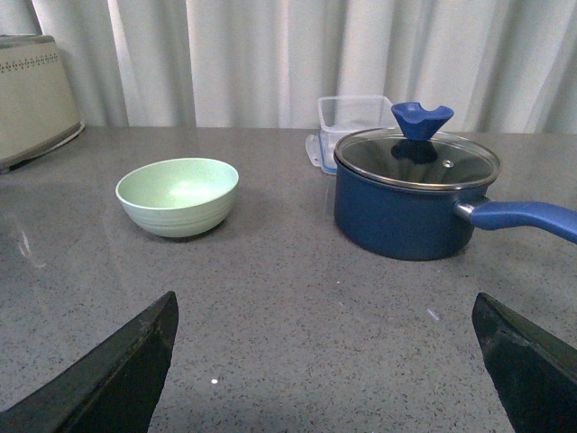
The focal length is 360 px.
Prompt: Judging by the picture, is the gripper right of the green bowl at <181, 198> or left of it?
Response: right

Prompt: left or right: which way does the green bowl at <181, 198> go to reach the pot at <411, 202>?
Response: right

Prompt: Does 130 millimetres of forward motion undershoot the pot at <411, 202>, in terms of where the gripper's fingertips end up? Yes or no?
Response: yes

